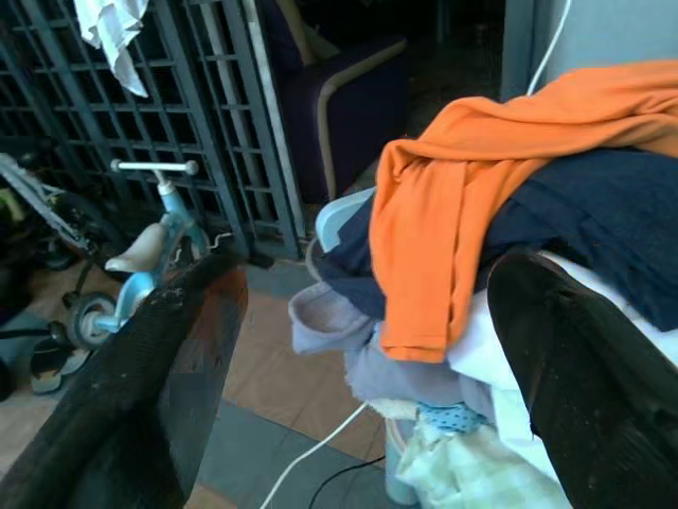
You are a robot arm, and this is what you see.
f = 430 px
Looking through the camera, the orange shirt seen at 445,203 is about 11.1 in away.
When the point at 413,415 and the point at 93,133 are compared by distance to the camera, the closer is the point at 413,415.
distance from the orange shirt seen at 445,203 to the point at 288,221 is roughly 44.4 in
The offset in depth of the point at 46,384 relative to the point at 604,330 is 43.2 in.
